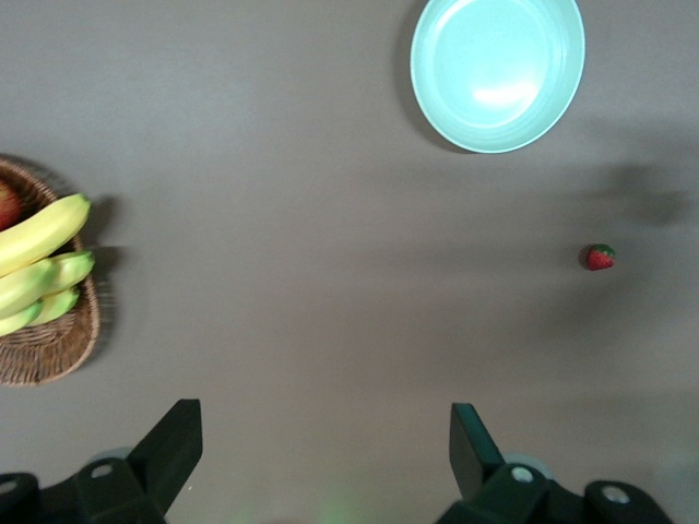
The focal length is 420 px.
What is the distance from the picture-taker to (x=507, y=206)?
21.25 inches

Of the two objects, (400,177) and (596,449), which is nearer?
(400,177)

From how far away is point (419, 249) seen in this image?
0.545 meters

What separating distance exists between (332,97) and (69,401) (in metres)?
0.522

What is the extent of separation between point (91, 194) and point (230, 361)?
0.265 meters

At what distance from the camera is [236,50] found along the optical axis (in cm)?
45.9

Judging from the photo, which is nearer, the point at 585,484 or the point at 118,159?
the point at 118,159

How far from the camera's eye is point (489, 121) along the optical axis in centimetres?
50.2

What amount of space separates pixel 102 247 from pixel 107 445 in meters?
0.288

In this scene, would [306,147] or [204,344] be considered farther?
[204,344]

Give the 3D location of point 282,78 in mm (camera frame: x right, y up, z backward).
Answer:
(-79, 211, -471)

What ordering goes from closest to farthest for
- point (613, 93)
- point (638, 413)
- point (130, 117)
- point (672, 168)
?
point (130, 117)
point (613, 93)
point (672, 168)
point (638, 413)

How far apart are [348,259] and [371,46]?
0.248 metres

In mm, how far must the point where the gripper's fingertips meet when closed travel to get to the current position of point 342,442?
496

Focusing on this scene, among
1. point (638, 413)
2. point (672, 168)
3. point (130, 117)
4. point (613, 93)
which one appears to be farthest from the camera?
point (638, 413)

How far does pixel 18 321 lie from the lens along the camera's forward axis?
1.450 ft

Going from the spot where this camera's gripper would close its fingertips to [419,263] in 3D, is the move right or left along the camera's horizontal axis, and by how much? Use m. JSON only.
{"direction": "right", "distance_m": 0.097}

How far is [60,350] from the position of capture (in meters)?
0.524

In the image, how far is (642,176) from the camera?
546mm

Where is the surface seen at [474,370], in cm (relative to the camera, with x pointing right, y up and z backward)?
(17.4, -14.9, -60.5)

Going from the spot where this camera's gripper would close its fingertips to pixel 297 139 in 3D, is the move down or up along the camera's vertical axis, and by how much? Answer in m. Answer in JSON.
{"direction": "up", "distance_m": 0.211}

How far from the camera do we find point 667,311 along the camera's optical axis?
60.9cm

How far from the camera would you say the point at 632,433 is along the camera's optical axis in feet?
2.186

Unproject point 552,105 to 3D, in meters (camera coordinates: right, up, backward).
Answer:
(0.233, 0.189, -0.491)

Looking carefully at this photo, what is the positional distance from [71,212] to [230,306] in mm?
204

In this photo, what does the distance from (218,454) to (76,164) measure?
1.399 feet

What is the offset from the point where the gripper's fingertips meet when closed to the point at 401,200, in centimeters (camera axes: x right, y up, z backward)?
(7.0, 14.4, -36.0)
